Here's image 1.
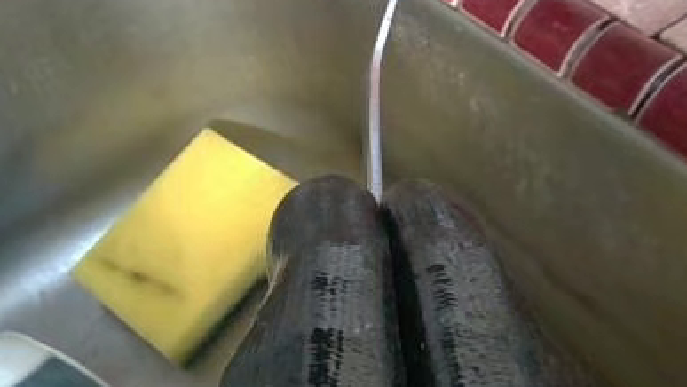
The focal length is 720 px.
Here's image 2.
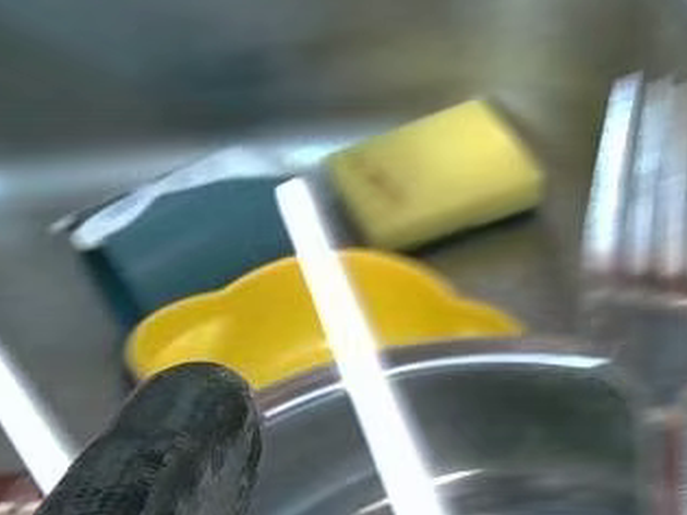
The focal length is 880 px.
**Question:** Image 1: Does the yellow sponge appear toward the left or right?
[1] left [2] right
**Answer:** 1

